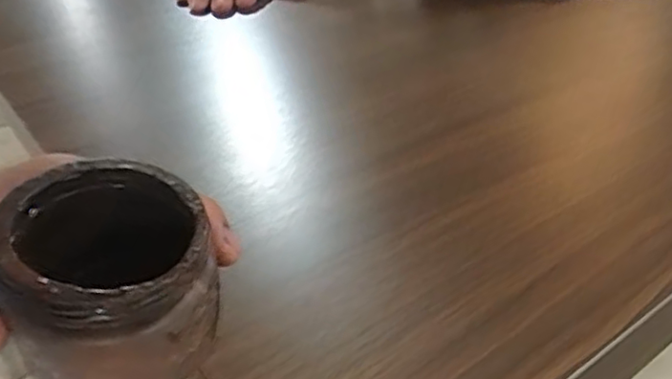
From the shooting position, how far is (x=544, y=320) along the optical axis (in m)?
0.250

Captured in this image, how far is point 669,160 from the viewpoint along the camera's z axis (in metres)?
0.352

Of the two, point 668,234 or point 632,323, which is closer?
point 632,323

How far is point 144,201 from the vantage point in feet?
0.671

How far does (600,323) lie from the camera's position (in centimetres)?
24.3

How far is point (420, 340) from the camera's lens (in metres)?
0.248

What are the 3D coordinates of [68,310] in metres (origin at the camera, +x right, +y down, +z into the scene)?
(-0.066, 0.031, 0.163)

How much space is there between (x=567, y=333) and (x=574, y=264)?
0.050 metres

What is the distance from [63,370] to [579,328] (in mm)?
186

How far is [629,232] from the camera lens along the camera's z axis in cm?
29.7

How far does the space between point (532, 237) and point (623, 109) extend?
6.09 inches

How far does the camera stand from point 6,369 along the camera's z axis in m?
0.199

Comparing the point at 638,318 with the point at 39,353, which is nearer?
the point at 39,353

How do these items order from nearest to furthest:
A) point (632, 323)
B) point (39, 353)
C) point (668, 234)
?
point (39, 353) → point (632, 323) → point (668, 234)

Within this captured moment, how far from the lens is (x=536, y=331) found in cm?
24.5

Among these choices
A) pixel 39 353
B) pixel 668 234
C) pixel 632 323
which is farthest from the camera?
pixel 668 234

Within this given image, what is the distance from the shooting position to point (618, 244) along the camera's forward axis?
290 millimetres

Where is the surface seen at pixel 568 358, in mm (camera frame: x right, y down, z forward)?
(91, 67, 230)

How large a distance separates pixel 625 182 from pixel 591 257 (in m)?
0.085

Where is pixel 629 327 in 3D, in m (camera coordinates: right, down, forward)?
(0.121, 0.057, 0.238)

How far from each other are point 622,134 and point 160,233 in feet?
0.999

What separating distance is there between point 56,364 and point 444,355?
13.5 centimetres
